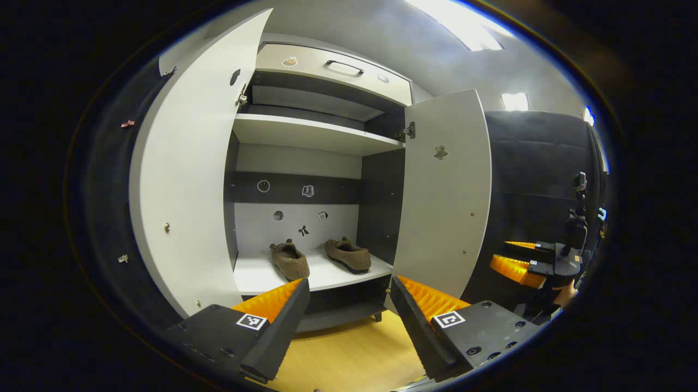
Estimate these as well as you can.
The distance from the shoe cabinet at pixel (322, 87) to point (405, 172) is 41 centimeters.
The additional distance from the camera to point (407, 237), beyond point (491, 173), is 21 centimeters.
Looking through the camera, the shoe cabinet at pixel (322, 87) is about 44 centimeters away.
The distance separating point (414, 237) and point (241, 283) is roughly 50 centimeters.
From the lens, point (285, 306) is about 9 centimeters away.
